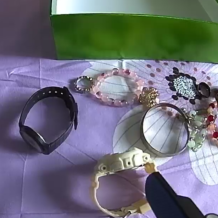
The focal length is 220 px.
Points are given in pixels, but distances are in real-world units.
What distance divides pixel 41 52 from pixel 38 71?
0.103 feet

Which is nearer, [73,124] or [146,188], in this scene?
[146,188]

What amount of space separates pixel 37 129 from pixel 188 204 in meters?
0.175

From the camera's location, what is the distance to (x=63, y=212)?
0.183m

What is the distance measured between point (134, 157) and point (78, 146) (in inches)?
2.61

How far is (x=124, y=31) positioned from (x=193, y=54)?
108mm

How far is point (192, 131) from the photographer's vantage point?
0.762 ft

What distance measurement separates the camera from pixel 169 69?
0.279m

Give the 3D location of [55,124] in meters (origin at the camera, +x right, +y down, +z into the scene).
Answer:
(-0.057, 0.017, 0.224)

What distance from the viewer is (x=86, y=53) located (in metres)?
0.260

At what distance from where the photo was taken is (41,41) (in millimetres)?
279

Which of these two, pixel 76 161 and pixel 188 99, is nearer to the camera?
pixel 76 161

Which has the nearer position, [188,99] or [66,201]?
[66,201]

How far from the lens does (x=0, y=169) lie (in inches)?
7.61

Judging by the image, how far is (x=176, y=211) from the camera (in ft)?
0.277

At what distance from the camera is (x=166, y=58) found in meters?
0.282

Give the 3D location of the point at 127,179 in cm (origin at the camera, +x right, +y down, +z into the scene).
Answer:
(2.0, 6.9, 20.7)
